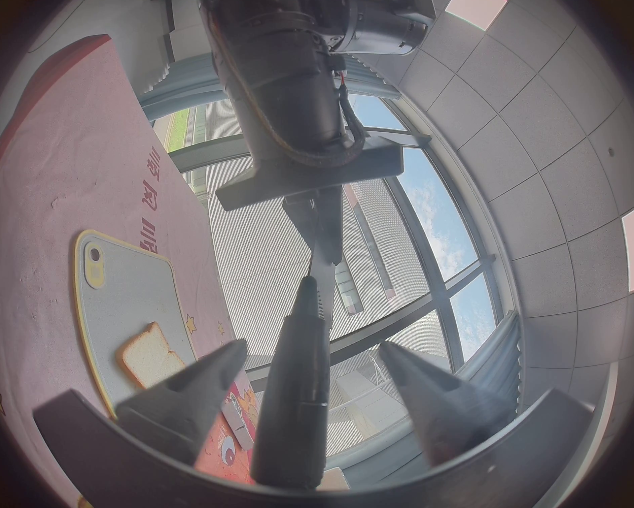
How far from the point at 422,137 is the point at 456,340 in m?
1.886

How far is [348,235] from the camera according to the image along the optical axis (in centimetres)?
111.5

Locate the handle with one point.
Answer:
(295,399)

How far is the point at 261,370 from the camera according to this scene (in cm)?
77.8

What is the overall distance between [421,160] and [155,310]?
2182 mm

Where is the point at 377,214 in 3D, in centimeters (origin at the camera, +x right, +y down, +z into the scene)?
(43.6, -28.0, 120.5)

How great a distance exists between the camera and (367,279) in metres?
1.066

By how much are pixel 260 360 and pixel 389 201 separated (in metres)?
1.372

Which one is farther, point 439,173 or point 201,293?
point 439,173

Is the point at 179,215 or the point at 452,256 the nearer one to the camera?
the point at 179,215

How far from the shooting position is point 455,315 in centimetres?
109.6

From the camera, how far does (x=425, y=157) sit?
1.574 m

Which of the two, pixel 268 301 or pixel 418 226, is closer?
pixel 268 301

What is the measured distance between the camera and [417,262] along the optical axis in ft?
3.840

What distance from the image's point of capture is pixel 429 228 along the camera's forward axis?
1.288 metres

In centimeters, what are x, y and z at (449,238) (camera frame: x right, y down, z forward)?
(116.1, -13.4, 131.3)

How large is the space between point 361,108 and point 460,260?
5.812ft

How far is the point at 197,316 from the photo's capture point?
304mm
